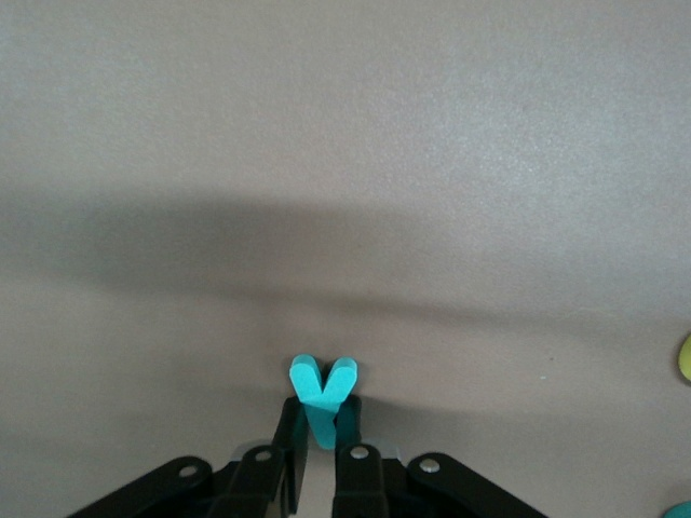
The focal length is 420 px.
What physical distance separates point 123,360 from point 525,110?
0.165m

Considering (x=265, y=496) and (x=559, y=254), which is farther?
(x=559, y=254)

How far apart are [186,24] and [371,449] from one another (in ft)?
0.466

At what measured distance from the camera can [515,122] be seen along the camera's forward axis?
0.449 feet

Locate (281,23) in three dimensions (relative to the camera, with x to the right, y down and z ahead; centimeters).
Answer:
(-2.1, -7.6, 13.1)

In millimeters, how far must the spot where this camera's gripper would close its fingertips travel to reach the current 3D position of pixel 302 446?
18

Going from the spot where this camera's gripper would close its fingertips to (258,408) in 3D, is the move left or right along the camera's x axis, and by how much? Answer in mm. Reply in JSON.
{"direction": "left", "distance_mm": 23}

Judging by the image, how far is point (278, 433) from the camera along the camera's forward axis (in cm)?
13.4

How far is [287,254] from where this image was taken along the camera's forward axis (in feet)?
0.474

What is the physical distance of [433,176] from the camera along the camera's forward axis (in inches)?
5.51

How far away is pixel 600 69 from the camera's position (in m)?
0.134

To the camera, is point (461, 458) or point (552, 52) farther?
point (461, 458)

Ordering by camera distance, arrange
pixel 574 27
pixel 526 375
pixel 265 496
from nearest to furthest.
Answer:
pixel 265 496 < pixel 574 27 < pixel 526 375

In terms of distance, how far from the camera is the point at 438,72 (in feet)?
0.440

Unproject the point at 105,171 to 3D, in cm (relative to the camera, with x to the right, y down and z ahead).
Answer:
(-8.2, -3.1, 13.9)

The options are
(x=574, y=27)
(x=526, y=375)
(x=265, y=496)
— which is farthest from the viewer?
(x=526, y=375)

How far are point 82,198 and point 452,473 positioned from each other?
14.4 centimetres

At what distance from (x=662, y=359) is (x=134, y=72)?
0.686 ft

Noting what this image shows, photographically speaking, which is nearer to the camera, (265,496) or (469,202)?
(265,496)

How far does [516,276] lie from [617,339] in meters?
0.045

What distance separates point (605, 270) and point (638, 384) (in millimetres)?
47

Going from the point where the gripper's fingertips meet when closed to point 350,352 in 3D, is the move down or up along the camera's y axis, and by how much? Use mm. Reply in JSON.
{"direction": "up", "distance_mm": 30}

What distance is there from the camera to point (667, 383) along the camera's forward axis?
0.154m

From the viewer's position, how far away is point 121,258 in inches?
5.69

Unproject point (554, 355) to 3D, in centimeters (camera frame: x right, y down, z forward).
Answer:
(7.5, 3.4, 15.2)

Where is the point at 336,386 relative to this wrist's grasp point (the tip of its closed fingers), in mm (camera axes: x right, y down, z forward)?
(6, -20, -19)

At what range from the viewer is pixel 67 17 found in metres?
0.131
